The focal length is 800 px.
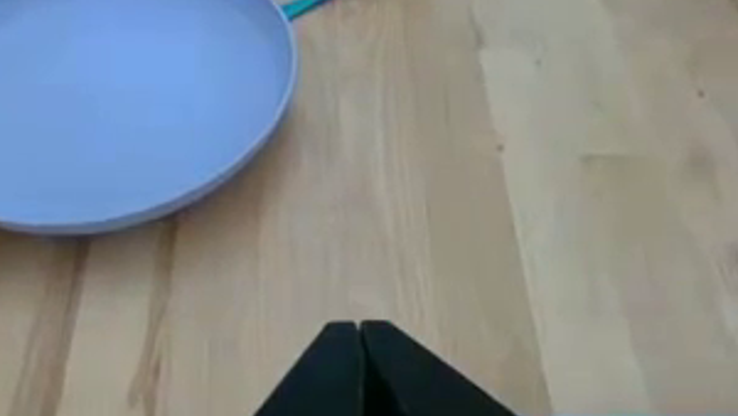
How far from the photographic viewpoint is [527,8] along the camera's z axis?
572 mm

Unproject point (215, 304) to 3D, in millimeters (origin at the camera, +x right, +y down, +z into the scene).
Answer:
(-80, 50, 408)

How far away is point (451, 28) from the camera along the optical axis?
554 mm

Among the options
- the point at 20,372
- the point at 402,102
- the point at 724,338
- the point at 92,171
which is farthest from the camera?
the point at 402,102

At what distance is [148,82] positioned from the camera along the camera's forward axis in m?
0.509

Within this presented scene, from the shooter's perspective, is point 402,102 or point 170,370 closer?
point 170,370

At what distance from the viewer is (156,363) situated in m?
0.385

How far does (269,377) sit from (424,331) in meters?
0.081

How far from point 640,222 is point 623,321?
0.067 metres

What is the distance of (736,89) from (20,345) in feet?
1.478

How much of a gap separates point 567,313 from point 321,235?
0.438ft

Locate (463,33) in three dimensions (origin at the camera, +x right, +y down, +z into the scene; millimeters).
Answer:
(62, -118, 552)

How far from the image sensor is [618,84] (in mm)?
526

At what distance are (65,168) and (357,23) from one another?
22.2cm

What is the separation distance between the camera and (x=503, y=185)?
1.535ft

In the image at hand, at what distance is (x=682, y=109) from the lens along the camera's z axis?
20.22 inches

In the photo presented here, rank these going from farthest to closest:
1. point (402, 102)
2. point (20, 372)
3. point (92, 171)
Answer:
1. point (402, 102)
2. point (92, 171)
3. point (20, 372)

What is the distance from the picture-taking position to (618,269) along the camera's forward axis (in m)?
0.436

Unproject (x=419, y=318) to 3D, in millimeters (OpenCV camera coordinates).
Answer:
(24, 56, 409)

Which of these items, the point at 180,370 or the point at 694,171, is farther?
the point at 694,171

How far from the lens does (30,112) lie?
1.600 feet

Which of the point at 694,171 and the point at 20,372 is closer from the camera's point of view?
the point at 20,372

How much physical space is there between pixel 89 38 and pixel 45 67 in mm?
37
